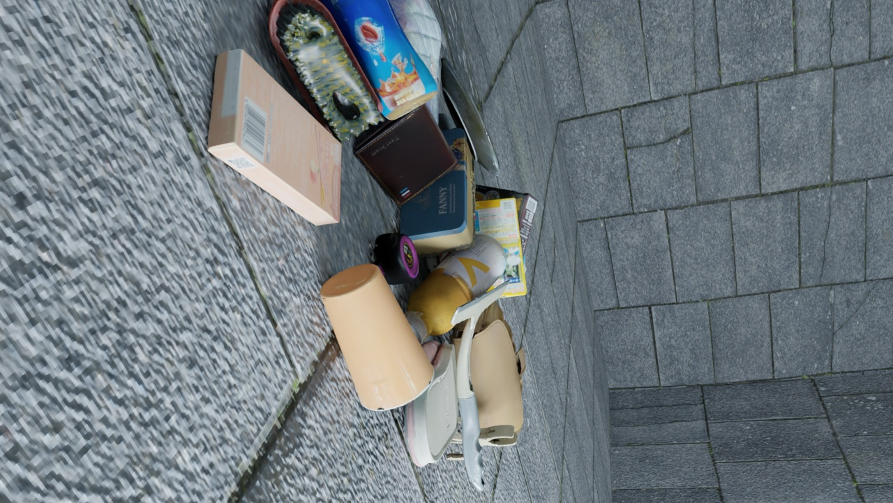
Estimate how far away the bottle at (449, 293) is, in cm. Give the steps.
Edges: (498, 242), (412, 331)
Actual span: about 15.4 cm
Span in pixels = sqrt((498 - 412)^2 + (331 - 242)^2) = 124 px
Focal length: about 640 px
Distance from the camera = focal length * actual span / span in pixels = 640 * 15.4 / 124 = 79.5 cm
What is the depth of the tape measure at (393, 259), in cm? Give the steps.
Edges: (396, 233), (396, 284)
Actual span: about 5.8 cm
Span in pixels = 284 - 233 = 51 px
Distance from the camera = focal length * actual span / span in pixels = 640 * 5.8 / 51 = 72.8 cm
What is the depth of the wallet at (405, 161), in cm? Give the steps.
Edges: (369, 173), (437, 123)
Actual span: about 9.9 cm
Span in pixels = sqrt((437 - 369)^2 + (173 - 123)^2) = 84 px
Distance from the camera = focal length * actual span / span in pixels = 640 * 9.9 / 84 = 75.4 cm
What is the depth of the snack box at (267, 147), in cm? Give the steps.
Edges: (213, 87), (340, 210)
Actual span: about 14.7 cm
Span in pixels = sqrt((340 - 213)^2 + (210 - 87)^2) = 177 px
Distance from the camera = focal length * actual span / span in pixels = 640 * 14.7 / 177 = 53.2 cm
